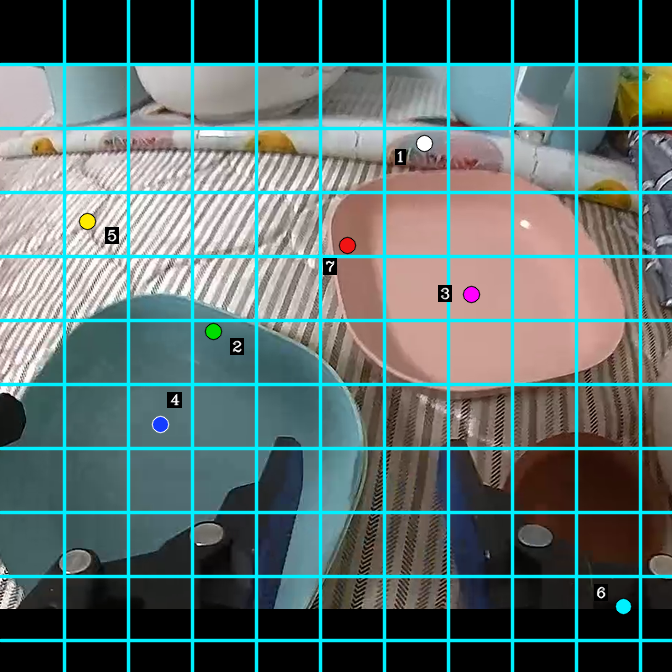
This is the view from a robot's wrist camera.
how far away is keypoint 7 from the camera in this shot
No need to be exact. 0.24 metres
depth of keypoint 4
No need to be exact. 0.18 metres
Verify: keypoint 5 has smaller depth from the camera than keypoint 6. no
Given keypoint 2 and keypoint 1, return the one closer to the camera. keypoint 2
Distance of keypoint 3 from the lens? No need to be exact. 0.23 metres
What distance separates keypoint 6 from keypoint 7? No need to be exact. 0.21 metres
